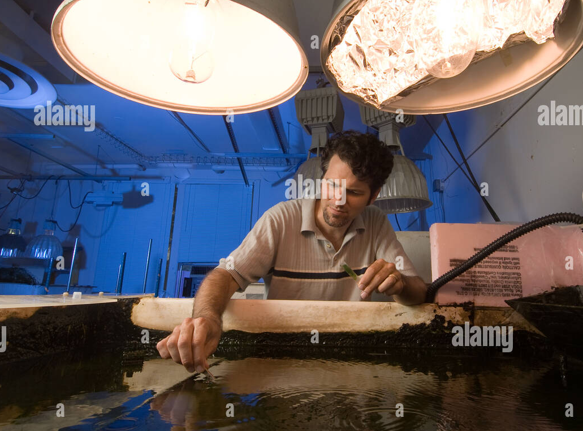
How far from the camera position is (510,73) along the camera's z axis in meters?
0.85

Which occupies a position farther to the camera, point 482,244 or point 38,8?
point 38,8

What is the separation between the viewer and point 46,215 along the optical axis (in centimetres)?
715

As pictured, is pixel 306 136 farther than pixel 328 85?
Yes

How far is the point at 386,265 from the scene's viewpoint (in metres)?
1.27

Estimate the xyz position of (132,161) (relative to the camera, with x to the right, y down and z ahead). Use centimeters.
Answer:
(-290, -99, 685)

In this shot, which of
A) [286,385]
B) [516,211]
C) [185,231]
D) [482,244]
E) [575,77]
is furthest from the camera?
[185,231]

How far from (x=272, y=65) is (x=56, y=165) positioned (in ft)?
25.0

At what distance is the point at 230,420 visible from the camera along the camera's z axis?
55cm

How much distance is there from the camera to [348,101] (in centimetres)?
437

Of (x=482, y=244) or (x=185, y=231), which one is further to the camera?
(x=185, y=231)

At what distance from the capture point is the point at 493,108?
8.36ft

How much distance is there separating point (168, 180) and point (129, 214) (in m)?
0.93

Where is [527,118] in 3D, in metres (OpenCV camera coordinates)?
(1.41, -0.58, 2.05)

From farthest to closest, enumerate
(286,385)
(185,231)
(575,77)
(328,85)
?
(185,231) → (328,85) → (575,77) → (286,385)

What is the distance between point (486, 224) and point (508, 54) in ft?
2.22

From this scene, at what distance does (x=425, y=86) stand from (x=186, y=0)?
2.06ft

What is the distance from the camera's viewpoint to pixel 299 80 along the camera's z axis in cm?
80

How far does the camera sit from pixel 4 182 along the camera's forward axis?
22.8 ft

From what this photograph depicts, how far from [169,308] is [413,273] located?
1.03 m

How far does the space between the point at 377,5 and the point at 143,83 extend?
1.95ft

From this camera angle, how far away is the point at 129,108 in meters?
4.87

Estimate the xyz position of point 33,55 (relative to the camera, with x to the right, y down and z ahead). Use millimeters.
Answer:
(-2287, -1425, 3371)
